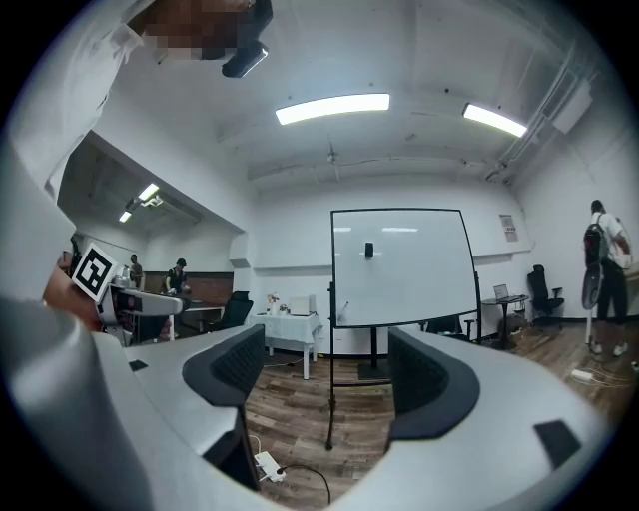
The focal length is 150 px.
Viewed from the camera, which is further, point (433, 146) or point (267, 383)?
point (433, 146)

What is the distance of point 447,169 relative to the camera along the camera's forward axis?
2.191 metres

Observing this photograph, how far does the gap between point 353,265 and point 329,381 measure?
149.1cm

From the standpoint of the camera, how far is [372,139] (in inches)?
78.64

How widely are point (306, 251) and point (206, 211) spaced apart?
1.666 meters

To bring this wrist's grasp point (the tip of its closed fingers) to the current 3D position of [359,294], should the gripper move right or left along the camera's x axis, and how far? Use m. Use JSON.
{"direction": "right", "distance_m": 0.279}

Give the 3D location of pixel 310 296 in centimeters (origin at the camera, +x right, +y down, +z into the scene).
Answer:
(-15.7, 58.3, 202.5)

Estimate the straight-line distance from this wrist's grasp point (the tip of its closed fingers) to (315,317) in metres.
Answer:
2.055

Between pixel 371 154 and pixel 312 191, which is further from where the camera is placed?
pixel 312 191

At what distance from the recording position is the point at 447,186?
2215 mm

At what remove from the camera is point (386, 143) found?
2041mm

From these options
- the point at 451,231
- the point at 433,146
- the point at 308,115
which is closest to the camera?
the point at 451,231

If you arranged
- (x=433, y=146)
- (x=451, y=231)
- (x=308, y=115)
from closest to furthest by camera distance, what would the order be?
(x=451, y=231), (x=308, y=115), (x=433, y=146)

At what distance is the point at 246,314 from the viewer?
6.593 ft

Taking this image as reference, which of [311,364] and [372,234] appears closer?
[372,234]

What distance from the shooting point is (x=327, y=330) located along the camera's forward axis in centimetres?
222.0

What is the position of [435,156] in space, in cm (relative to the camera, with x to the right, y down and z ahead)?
(199.6, -171.9, 199.9)

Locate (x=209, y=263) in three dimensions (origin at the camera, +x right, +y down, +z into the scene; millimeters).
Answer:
(-2526, 216, 2955)

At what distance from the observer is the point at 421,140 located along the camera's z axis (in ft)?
6.150

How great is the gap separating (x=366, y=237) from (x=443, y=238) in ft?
2.195

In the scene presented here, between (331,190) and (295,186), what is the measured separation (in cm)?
77.9

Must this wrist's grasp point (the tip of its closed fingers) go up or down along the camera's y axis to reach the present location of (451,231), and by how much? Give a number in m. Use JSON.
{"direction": "up", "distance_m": 0.254}

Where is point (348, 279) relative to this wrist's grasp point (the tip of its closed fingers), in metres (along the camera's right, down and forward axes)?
(0.205, 0.132, 0.968)

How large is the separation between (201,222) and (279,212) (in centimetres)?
244.0

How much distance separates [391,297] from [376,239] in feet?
1.477

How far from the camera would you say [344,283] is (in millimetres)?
1073

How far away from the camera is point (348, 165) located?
2.239 meters
